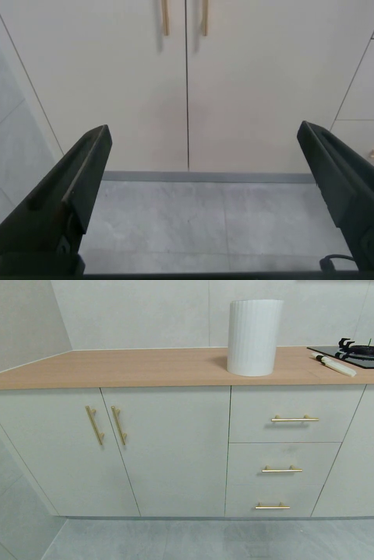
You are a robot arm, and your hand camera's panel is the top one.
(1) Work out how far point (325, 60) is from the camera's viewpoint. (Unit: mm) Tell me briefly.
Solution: Point (325, 60) is at a depth of 615mm.
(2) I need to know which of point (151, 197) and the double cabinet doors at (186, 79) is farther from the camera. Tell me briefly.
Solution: As for point (151, 197) and the double cabinet doors at (186, 79), the farther away is point (151, 197).
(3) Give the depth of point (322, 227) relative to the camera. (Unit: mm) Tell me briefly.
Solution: The distance from the camera to point (322, 227) is 851mm.
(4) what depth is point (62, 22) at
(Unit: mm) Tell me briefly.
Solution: From the viewpoint of this photo, point (62, 22) is 562mm away.
